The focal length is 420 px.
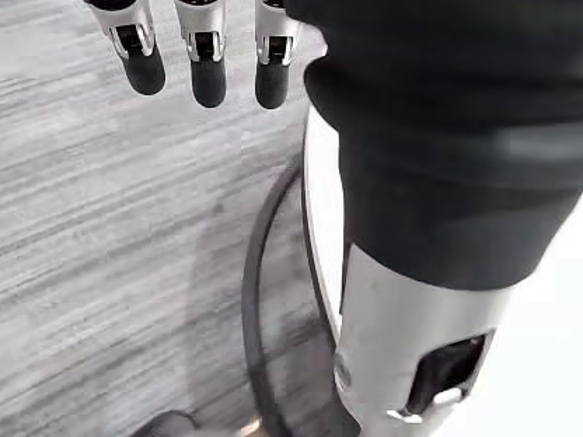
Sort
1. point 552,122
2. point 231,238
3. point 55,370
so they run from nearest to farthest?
point 552,122 < point 55,370 < point 231,238

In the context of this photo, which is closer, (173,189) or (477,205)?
(477,205)

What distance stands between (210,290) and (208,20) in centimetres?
47.0

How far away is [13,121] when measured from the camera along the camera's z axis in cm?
61.8

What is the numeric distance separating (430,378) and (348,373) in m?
0.017

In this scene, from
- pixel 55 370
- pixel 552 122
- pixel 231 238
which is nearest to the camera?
pixel 552 122

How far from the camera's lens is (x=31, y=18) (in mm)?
710

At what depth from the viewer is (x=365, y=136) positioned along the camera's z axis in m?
0.064

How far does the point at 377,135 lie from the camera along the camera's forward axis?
0.063m

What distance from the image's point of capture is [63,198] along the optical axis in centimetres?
58.6

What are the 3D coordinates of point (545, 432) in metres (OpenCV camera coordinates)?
(0.140, 0.119, 0.255)

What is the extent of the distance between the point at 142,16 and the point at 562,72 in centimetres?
13.1

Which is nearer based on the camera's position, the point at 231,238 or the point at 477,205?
the point at 477,205

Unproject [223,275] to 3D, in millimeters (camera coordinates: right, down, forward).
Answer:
(-97, 80, 596)

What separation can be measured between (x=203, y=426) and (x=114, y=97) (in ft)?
1.683

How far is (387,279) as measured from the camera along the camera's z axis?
2.94 inches

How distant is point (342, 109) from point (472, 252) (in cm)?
2.9

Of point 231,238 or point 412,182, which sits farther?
point 231,238

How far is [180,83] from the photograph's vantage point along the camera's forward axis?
2.327 feet

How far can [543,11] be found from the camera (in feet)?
0.157

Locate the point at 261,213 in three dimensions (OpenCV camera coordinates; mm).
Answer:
(-47, -8, 644)

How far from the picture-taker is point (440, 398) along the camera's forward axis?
87 mm

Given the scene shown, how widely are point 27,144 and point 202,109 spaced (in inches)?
10.84
